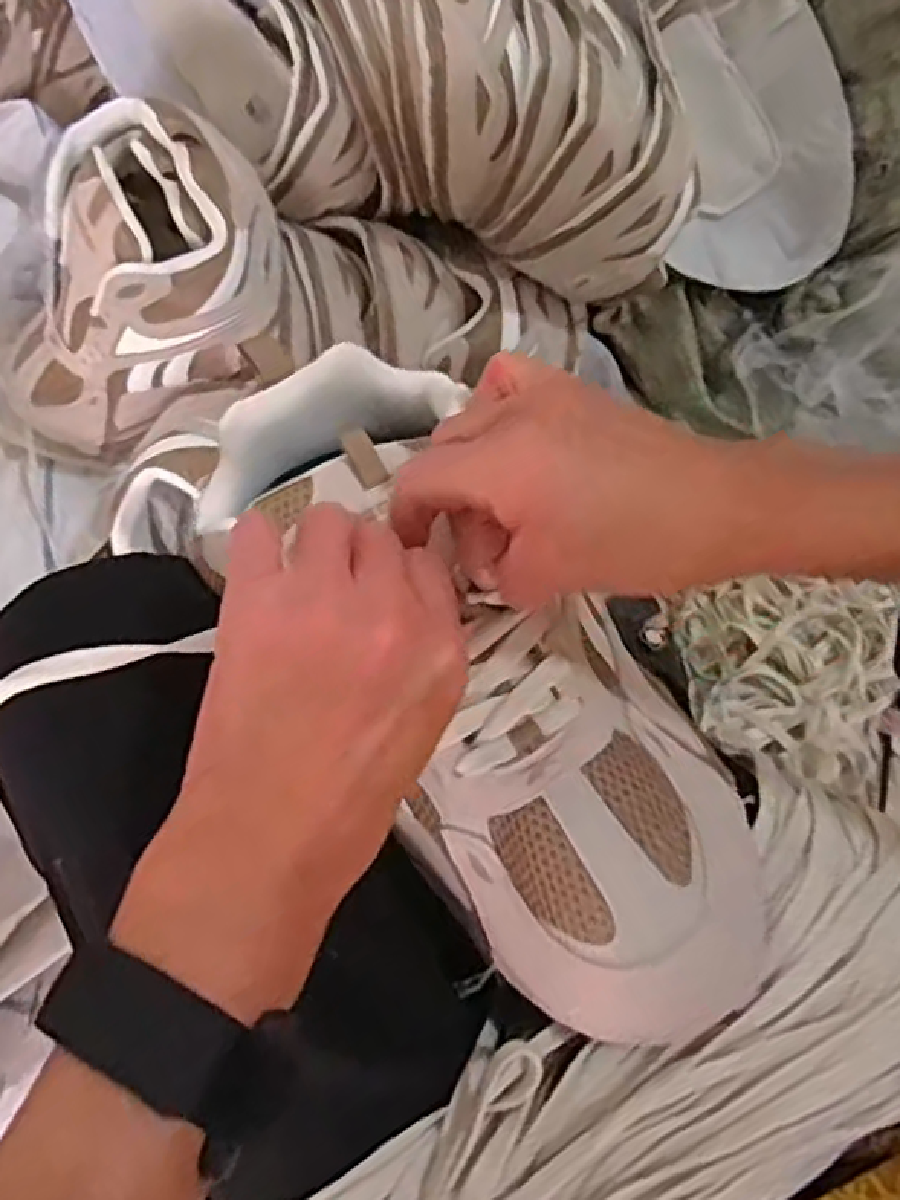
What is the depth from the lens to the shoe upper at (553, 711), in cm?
34.2
